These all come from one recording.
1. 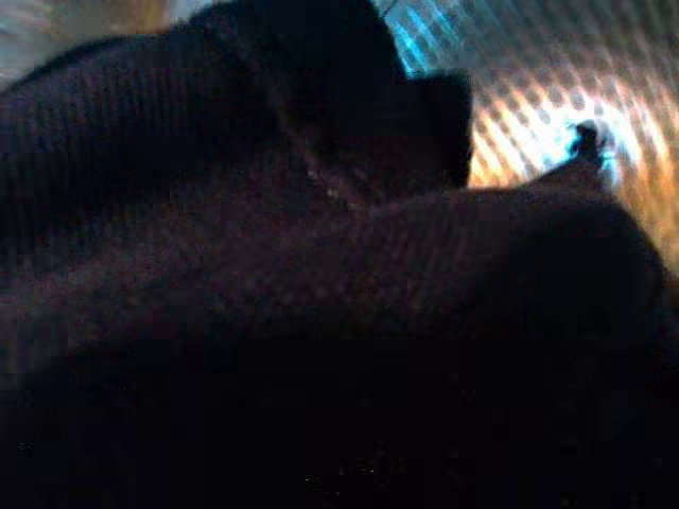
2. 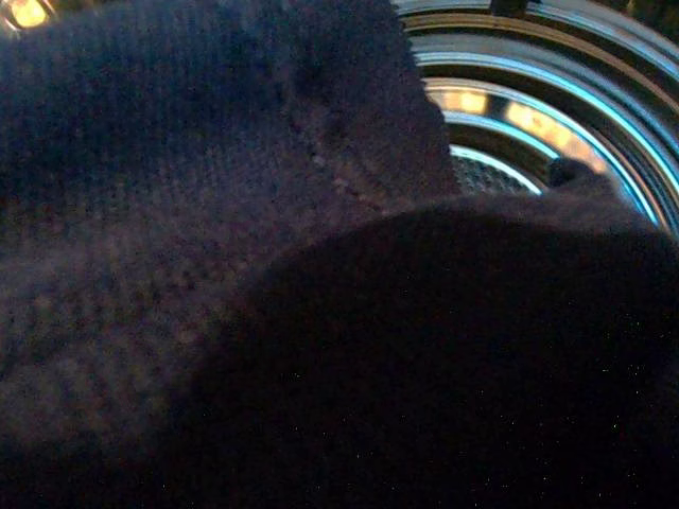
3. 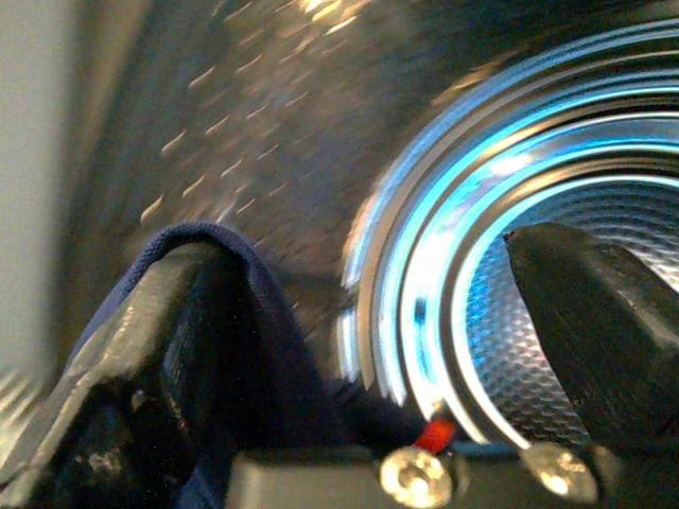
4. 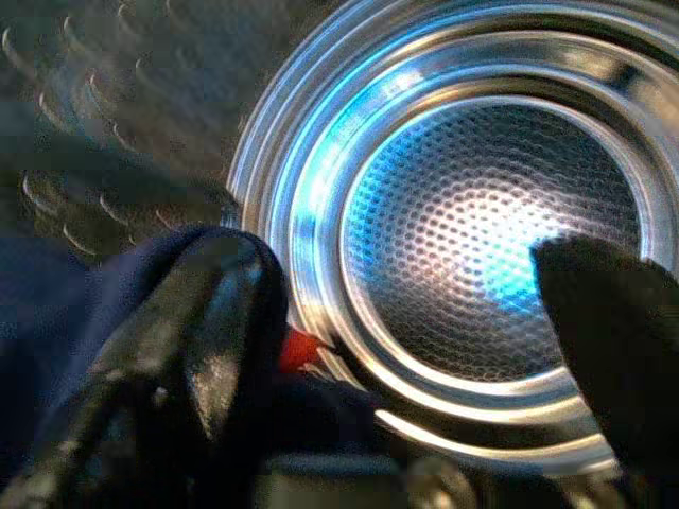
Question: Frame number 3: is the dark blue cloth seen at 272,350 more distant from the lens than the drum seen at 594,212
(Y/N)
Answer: N

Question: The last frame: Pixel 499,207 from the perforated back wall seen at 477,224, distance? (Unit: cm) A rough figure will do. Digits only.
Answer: 3

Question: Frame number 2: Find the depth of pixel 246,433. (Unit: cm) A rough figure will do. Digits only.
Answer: 6

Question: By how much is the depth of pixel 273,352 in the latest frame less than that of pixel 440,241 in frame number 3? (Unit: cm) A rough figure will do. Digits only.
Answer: 44

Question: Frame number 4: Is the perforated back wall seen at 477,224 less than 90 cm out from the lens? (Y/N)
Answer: Y

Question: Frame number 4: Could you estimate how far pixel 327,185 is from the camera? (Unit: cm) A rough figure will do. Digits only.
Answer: 55

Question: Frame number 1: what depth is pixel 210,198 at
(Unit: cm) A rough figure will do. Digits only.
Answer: 6

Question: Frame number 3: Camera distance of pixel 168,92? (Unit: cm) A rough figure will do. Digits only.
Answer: 30

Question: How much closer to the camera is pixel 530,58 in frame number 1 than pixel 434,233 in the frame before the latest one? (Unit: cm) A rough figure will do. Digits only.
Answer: 25

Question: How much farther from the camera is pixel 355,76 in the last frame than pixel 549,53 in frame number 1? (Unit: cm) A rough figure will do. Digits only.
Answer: 25

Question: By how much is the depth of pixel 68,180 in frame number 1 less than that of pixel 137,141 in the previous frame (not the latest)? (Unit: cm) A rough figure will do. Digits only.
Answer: 24

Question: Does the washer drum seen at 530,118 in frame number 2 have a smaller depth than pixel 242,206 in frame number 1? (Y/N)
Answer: N

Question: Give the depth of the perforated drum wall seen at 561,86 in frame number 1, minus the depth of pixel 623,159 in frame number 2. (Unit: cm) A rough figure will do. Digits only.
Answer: -15

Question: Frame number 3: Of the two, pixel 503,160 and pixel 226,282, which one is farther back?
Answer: pixel 503,160

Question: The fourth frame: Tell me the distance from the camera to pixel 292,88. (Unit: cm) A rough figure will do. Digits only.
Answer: 53

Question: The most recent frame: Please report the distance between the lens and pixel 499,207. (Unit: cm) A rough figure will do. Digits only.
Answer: 48

